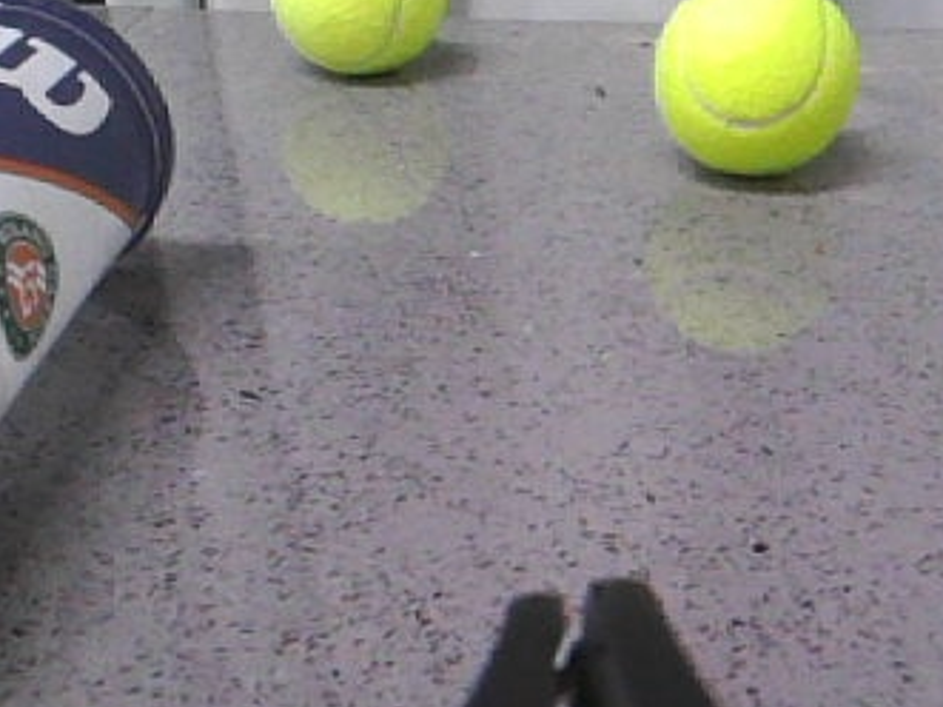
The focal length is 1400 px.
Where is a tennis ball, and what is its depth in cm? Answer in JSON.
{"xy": [753, 55], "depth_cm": 43.7}
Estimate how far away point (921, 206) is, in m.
0.455
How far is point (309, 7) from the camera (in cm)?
53.3
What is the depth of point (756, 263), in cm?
40.7
